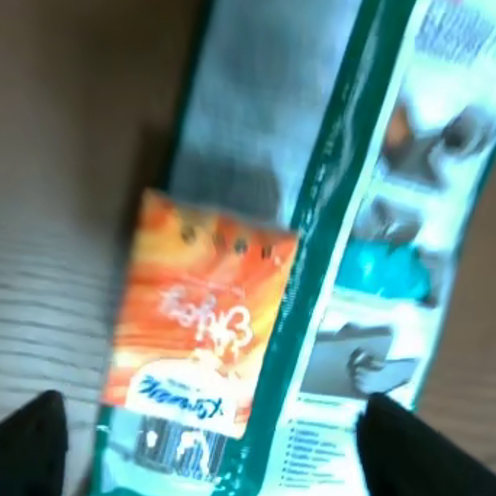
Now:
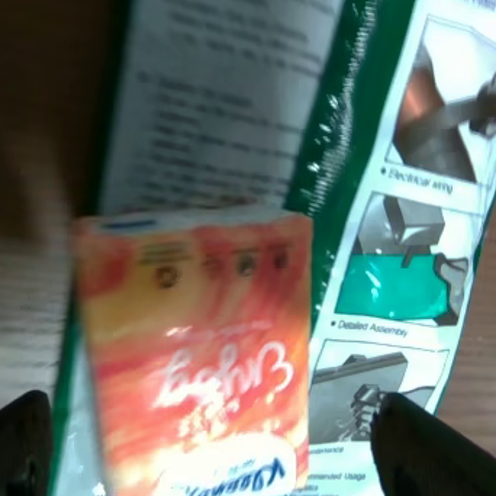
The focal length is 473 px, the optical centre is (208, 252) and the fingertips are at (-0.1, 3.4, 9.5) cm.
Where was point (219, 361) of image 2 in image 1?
[201, 303]
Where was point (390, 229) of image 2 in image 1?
[378, 223]
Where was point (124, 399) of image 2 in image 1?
[136, 303]
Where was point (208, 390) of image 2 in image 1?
[188, 320]
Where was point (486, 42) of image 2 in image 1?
[453, 94]
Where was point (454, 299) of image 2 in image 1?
[434, 287]
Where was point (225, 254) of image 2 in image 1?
[229, 234]
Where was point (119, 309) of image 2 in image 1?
[155, 243]
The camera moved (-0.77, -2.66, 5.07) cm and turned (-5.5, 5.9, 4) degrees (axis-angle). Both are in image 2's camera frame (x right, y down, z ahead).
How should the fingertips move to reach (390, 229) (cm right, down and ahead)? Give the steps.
In image 1: (378, 223)
Lens distortion: small
With the camera's turn undone = (378, 223) rotated by (5.5, -5.9, -4) degrees = (322, 169)
Shift in x = 322 - 390 = -68 px
Pixels from centre = 322 - 208 = 114 px
Depth = (focal length · move right - pixels from centre · move ahead) / shift = (473 · (-0.77) - 114 · 5.07) / (-68) = (-364.21 - 577.98) / (-68) = -942.19 / (-68) = 13.9 cm
Right of the camera = (x - centre x) · depth / focal length = (390 - 208) · 13.9 / 473 = 5.3 cm
Down from the camera = (y - centre y) · depth / focal length = (229 - 252) · 13.9 / 473 = -0.7 cm
From the fingertips = (right, down, depth) - fingertips = (5.3, -0.7, 13.9) - (-0.1, 3.4, 9.5) = (5.4, -4.1, 4.4) cm
Would closing now pinch that exact spot? no
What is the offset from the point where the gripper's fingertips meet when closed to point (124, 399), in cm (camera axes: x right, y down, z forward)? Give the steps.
In image 1: (136, 303)
Lens distortion: small
With the camera's turn undone = (136, 303) rotated by (5.5, -5.9, -4) degrees = (88, 265)
Shift in y = 265 - 399 = -134 px
Pixels from centre = 265 - 252 = 13 px
Depth = (focal length · move down - pixels from centre · move ahead) / shift = (473 · (-2.66) - 13 · 5.07) / (-134) = (-1258.18 - 65.91) / (-134) = -1324.09 / (-134) = 9.9 cm
Right of the camera = (x - centre x) · depth / focal length = (124 - 208) · 9.9 / 473 = -1.8 cm
Down from the camera = (y - centre y) · depth / focal length = (399 - 252) · 9.9 / 473 = 3.1 cm
From the fingertips = (right, down, depth) - fingertips = (-1.8, 3.1, 9.9) - (-0.1, 3.4, 9.5) = (-1.7, -0.3, 0.4) cm
Would closing now pinch that exact spot? yes
